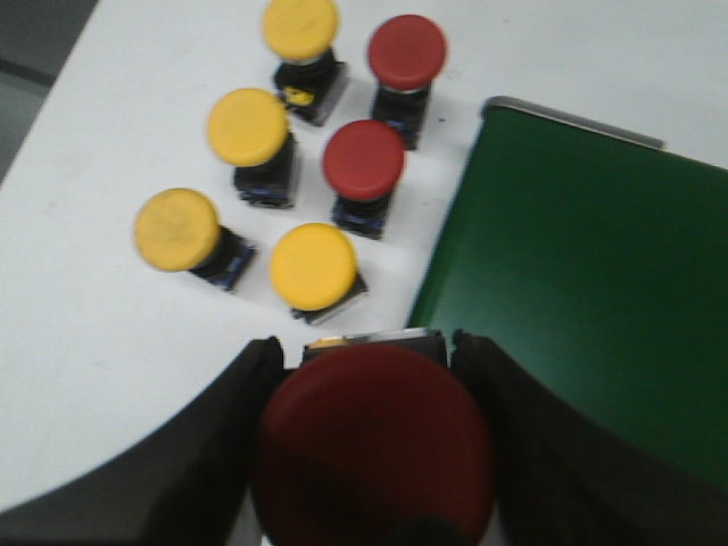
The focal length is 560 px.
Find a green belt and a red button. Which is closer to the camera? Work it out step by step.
Green belt: pixel (579, 286), depth ≈ 24.2 cm
Red button: pixel (373, 443), depth ≈ 8.3 cm
Compare the depths: 8.3 < 24.2
Answer: red button
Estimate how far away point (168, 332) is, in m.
0.316
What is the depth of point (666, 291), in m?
0.239
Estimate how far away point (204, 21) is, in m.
0.360
